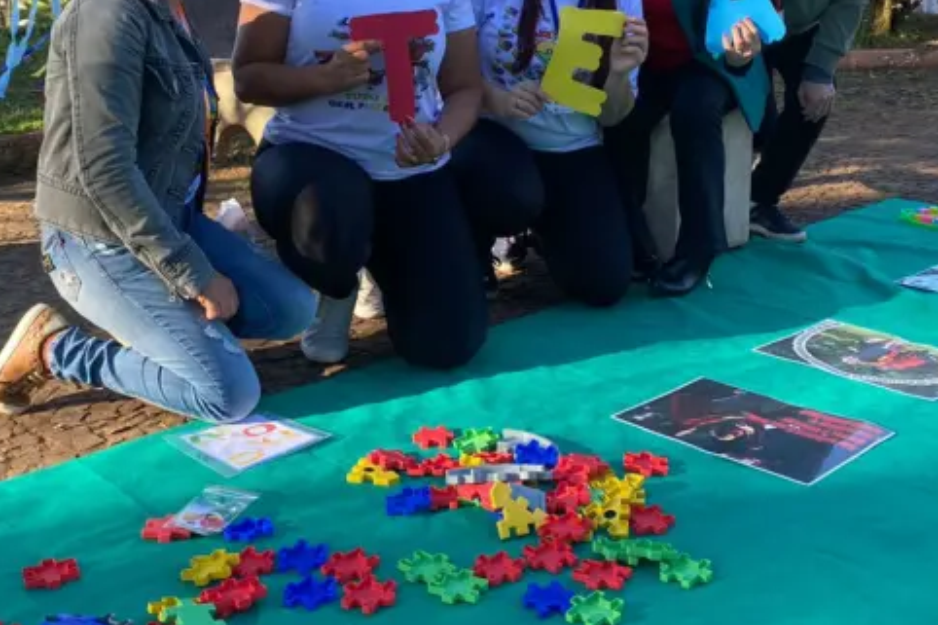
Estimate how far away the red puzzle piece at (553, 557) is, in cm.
250.2
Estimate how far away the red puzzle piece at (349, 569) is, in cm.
245.3
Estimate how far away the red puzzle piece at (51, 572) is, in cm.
242.6
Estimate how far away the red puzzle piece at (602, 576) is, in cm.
243.8
